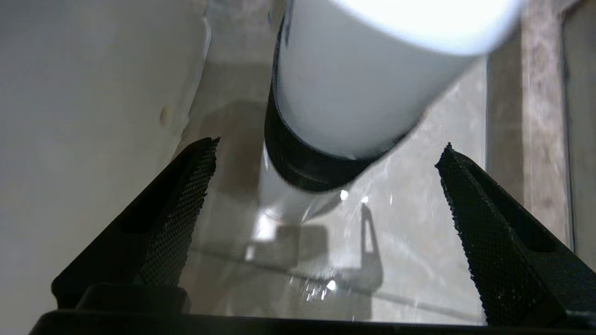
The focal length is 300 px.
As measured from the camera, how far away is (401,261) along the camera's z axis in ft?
0.740

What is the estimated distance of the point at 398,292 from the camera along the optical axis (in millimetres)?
220

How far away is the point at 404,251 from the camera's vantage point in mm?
228

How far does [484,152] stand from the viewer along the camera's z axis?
27.0cm

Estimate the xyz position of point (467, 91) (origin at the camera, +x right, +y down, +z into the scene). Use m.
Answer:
(0.156, -0.067, 0.274)

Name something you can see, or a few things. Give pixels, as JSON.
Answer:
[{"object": "black band", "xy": [315, 166]}]

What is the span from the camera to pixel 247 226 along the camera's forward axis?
20.4 cm

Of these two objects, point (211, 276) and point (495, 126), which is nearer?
point (211, 276)

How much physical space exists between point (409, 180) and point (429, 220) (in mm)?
36

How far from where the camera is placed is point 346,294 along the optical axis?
209 millimetres

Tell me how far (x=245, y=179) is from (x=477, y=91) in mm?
227

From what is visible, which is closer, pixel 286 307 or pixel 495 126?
pixel 286 307

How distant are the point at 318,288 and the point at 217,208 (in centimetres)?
8.8

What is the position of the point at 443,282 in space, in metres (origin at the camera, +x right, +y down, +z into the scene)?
(0.114, 0.092, 0.231)

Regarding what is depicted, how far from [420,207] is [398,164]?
3.9cm

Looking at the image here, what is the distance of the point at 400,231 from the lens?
0.230m

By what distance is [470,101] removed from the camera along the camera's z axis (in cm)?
27.1
